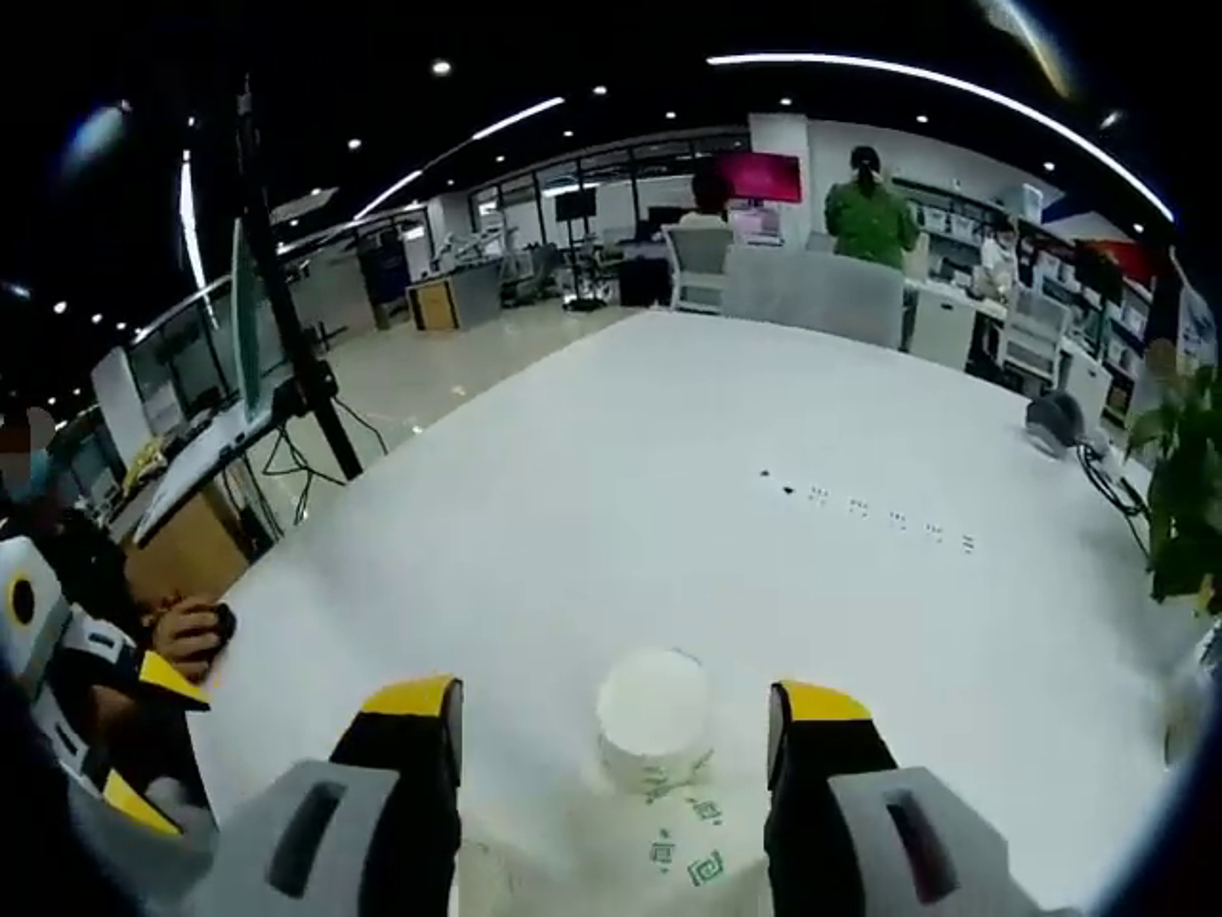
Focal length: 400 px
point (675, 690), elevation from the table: 8 centimetres
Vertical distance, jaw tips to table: 13 centimetres
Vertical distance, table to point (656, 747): 8 centimetres
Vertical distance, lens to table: 25 centimetres
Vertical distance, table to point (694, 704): 8 centimetres
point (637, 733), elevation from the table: 9 centimetres
